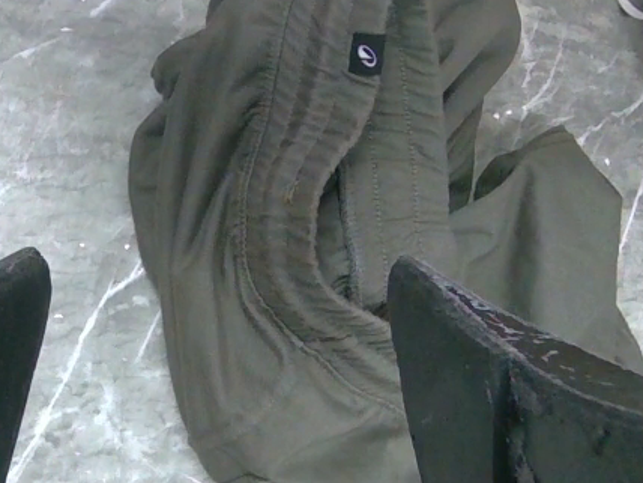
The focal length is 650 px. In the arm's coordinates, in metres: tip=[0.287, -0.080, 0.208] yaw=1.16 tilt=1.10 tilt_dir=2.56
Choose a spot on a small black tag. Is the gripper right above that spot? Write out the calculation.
Small black tag: at (365, 60)
Going straight down, the gripper lands at: (108, 286)
Gap right in the image ≈ 0.089 m
Gap up in the image ≈ 0.092 m
Image right, in the arm's axes = (cos(yaw), sin(yaw)) = (cos(1.16), sin(1.16)) = (0.399, 0.917)
Image up, in the arm's axes = (-sin(yaw), cos(yaw)) = (-0.917, 0.399)
Move = gap right * image right + gap up * image up = 0.089 * (0.399, 0.917) + 0.092 * (-0.917, 0.399) = (-0.049, 0.118) m
Goal = tip + move = (0.287, -0.080) + (-0.049, 0.118) = (0.238, 0.038) m
Length of the move = sqrt((-0.049)^2 + 0.118^2) = 0.128 m
Lined up (within 0.02 m)? 0.128 >= 0.02, so no
